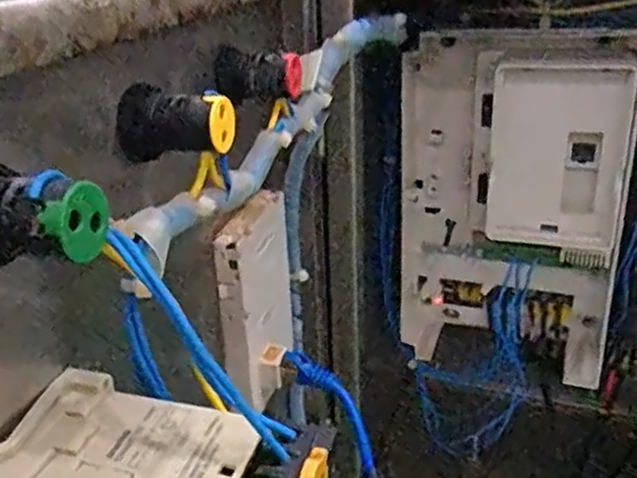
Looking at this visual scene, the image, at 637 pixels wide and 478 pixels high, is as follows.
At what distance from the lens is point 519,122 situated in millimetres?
451

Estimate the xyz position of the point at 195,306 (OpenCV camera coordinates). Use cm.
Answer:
(-6.2, 3.4, 33.9)

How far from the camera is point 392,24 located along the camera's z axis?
40.3cm

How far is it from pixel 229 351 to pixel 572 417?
41.7 centimetres

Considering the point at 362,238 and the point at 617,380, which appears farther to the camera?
the point at 617,380

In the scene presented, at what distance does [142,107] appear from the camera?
9.84 inches

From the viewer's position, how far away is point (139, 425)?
20.4cm

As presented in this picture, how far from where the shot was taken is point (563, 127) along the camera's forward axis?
45.1 centimetres

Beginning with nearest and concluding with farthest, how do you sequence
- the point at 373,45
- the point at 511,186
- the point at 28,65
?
the point at 28,65
the point at 373,45
the point at 511,186

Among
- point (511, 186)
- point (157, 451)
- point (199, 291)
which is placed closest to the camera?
point (157, 451)

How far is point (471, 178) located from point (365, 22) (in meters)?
0.163

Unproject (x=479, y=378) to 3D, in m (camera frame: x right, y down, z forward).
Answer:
(0.140, 0.121, 0.601)

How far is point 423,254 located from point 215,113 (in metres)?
0.343

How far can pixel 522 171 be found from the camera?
1.521 feet

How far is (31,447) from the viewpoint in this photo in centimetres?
19.3

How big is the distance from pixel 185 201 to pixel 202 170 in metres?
0.017

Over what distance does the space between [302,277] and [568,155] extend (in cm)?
19.7

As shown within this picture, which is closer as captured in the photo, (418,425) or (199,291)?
(199,291)

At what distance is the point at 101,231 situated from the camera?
174mm

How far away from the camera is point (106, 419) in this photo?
0.676 ft

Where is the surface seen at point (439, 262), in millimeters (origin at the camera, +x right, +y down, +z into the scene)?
(98, 19, 558)

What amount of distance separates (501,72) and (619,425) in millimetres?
374

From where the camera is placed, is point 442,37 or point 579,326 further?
point 579,326
